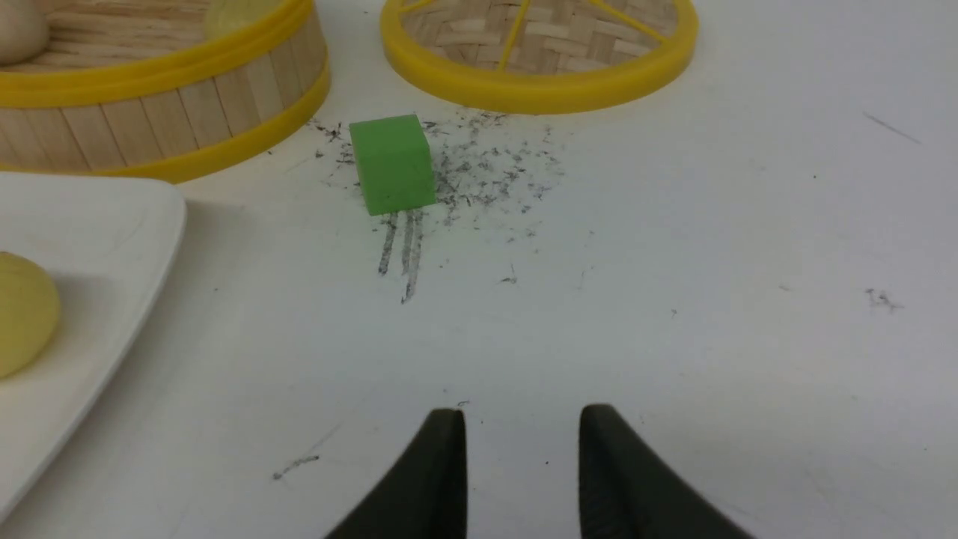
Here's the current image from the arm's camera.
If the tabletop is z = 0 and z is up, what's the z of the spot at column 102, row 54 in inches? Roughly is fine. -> 1 inch
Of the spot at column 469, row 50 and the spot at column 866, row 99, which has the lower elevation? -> the spot at column 866, row 99
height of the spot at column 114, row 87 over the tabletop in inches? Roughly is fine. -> 2 inches
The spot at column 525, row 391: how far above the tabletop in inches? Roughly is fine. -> 0 inches
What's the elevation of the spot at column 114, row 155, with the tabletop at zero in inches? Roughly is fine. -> 1 inch
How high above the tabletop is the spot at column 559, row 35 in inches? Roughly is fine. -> 1 inch
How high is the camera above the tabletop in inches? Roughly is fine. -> 8 inches
